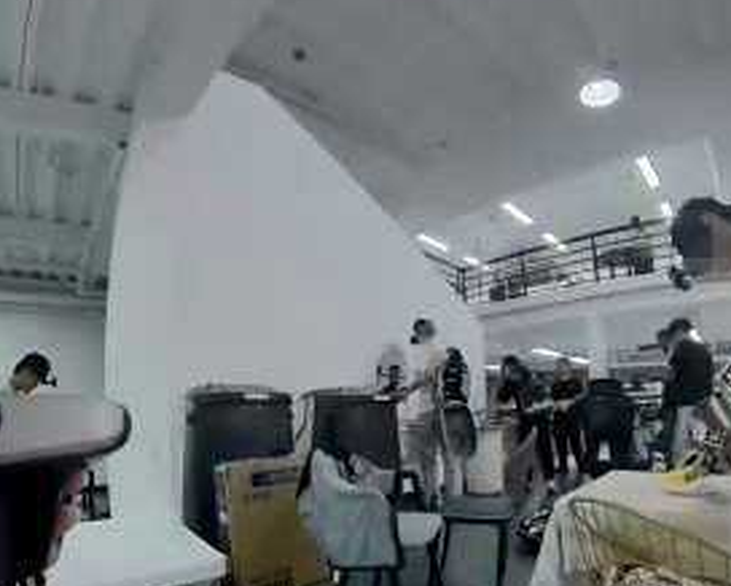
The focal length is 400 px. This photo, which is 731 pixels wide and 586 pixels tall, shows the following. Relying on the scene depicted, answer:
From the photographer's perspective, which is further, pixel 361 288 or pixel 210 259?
pixel 361 288

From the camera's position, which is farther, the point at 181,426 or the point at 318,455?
the point at 181,426

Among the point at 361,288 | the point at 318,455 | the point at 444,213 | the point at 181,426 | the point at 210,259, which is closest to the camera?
the point at 318,455

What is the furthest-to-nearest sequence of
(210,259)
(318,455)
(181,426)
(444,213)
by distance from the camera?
(444,213), (210,259), (181,426), (318,455)

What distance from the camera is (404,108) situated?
21.237ft

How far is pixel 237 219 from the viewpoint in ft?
9.012

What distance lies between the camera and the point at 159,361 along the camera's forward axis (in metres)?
1.629

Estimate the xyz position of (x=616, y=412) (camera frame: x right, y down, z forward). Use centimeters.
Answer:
(190.9, 80.8, 264.8)

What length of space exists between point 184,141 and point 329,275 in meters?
1.599

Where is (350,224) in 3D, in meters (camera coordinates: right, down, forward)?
(-0.129, -0.601, 3.664)

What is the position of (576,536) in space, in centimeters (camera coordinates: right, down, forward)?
(55.3, 59.8, 82.9)

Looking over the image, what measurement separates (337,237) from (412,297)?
1.034m

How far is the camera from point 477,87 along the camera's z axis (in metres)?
5.871

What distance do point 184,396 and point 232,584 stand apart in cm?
98.3

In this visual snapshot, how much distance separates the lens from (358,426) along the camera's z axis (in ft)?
8.058

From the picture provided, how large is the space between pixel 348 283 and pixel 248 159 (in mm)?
1218

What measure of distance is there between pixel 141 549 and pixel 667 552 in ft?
4.688

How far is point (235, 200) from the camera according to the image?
2776 mm

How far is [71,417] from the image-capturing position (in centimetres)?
15.4

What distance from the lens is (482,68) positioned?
5.533 meters

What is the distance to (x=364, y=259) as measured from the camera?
3682mm

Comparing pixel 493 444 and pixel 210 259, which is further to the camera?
pixel 493 444

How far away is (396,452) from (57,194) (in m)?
3.170
